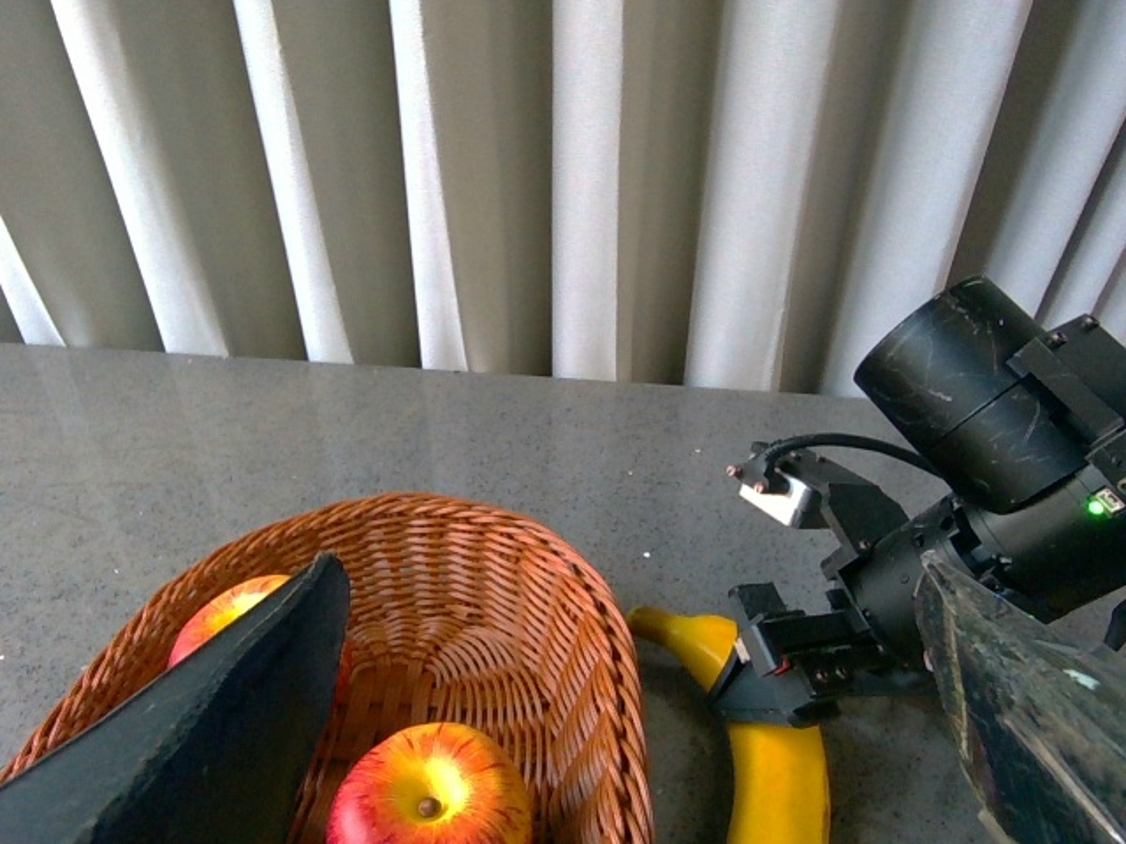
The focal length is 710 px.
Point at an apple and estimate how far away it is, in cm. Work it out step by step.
Position in the image: (435, 783)
Opposite edges: (342, 783), (523, 783)
Apparent size = 523 − 342 = 181 px
True size ≈ 6.4 cm
Depth = focal length × true size / apparent size = 710 × 6.4 / 181 = 25.1 cm
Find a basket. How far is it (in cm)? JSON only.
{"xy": [482, 625], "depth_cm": 39.1}
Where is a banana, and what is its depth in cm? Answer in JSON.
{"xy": [780, 807], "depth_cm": 28.4}
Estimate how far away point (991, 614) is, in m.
0.08
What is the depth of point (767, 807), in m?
0.28
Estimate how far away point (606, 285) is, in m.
0.62
